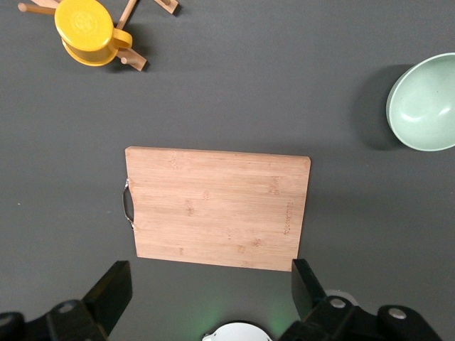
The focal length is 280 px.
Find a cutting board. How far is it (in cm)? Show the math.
Location: (217, 207)
Endpoints: (132, 202), (303, 214)
Span in pixels = sqrt((303 - 132)^2 + (214 - 202)^2) = 171 px
Actual span ≈ 32.7 cm
Distance = focal length * actual span / span in pixels = 280 * 32.7 / 171 = 53.5 cm
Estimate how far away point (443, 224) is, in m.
0.497
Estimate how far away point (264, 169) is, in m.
0.485
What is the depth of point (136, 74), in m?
0.465
